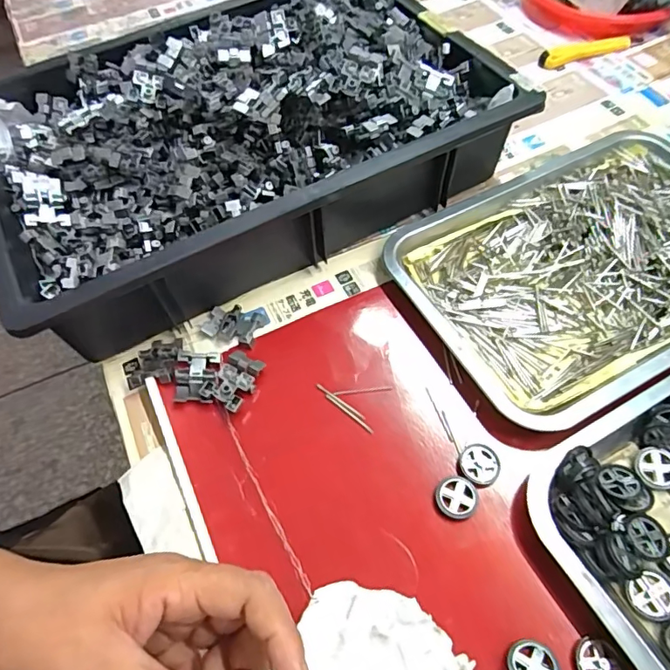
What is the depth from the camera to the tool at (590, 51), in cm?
59.7
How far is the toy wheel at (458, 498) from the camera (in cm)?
33.7
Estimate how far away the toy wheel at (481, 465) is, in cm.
34.9
